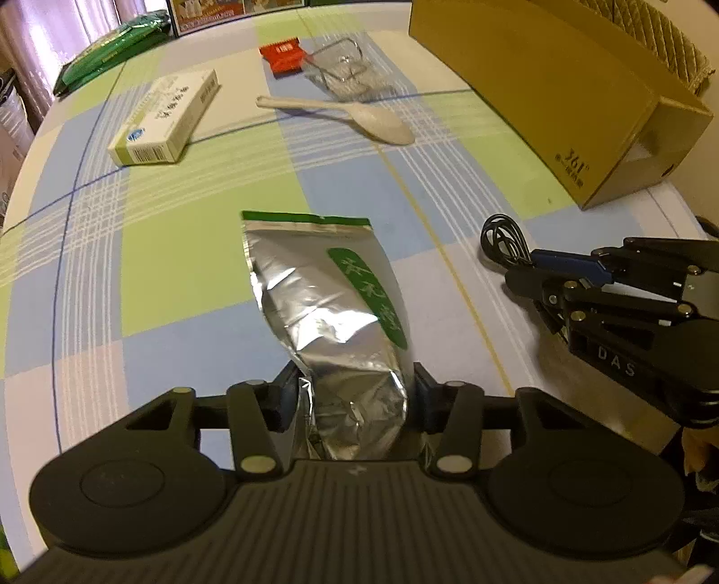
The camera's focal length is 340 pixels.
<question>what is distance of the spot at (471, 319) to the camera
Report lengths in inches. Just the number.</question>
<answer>7.6</answer>
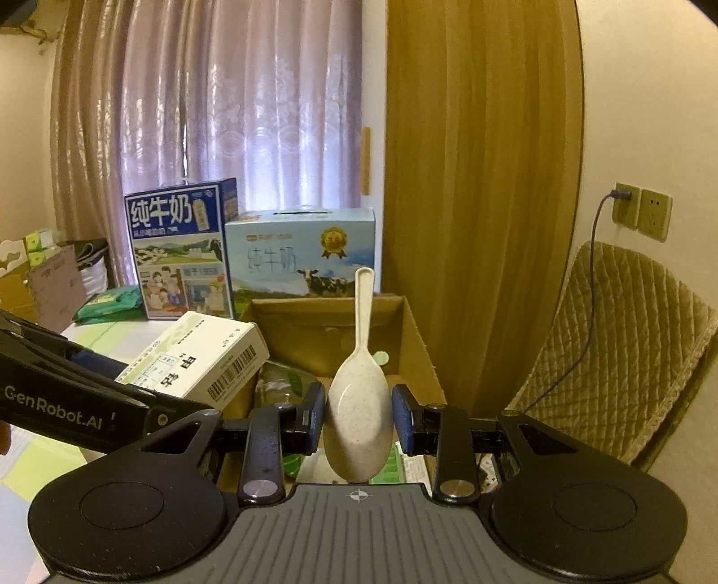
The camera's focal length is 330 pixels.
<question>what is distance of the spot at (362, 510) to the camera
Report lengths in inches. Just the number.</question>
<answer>2.1</answer>
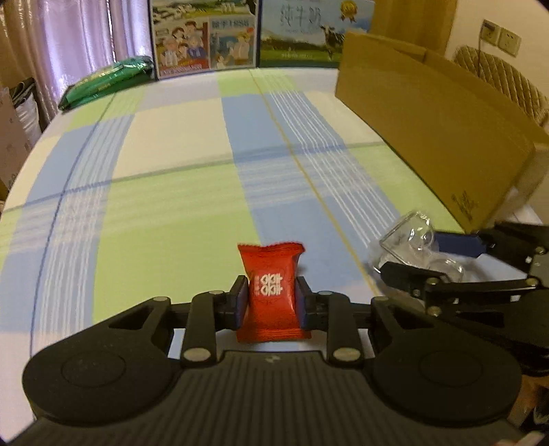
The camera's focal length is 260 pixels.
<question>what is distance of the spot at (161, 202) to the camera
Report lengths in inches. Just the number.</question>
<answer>9.1</answer>
